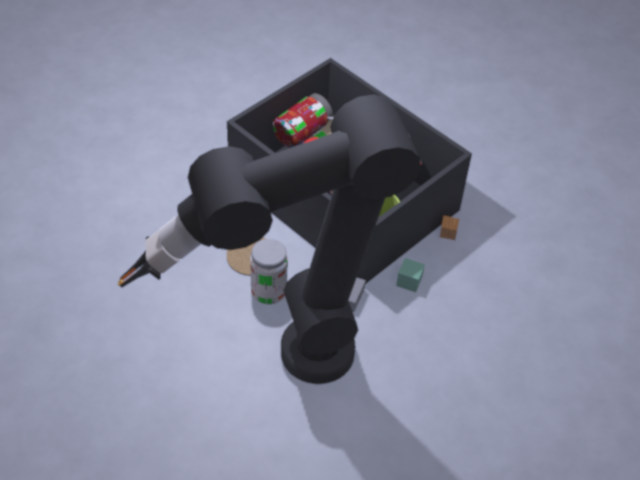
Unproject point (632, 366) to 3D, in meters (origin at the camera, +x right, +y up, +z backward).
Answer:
(0.590, -0.239, -1.923)

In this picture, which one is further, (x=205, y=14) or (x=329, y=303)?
(x=205, y=14)

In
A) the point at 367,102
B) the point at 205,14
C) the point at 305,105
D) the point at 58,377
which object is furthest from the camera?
the point at 205,14

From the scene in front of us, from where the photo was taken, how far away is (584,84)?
8.033 feet

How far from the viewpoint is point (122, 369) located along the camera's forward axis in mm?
1873

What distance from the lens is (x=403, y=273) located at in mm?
1993

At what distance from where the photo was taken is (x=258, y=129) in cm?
215.1

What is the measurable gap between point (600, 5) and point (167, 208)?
4.243 feet

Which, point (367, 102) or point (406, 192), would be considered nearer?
point (367, 102)

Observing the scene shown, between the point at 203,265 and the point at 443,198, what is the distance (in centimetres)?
50.2

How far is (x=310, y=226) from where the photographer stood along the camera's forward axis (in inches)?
80.55

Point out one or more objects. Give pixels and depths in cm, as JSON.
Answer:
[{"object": "jar", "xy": [302, 120], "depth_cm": 211.7}]

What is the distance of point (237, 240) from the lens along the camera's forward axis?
152.5cm

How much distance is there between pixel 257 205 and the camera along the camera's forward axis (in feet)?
4.851

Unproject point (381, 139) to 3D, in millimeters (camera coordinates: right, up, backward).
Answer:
(88, 144, -1465)

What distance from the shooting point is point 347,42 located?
2516mm

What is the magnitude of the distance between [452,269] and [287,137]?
43.9cm

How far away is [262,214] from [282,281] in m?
0.459
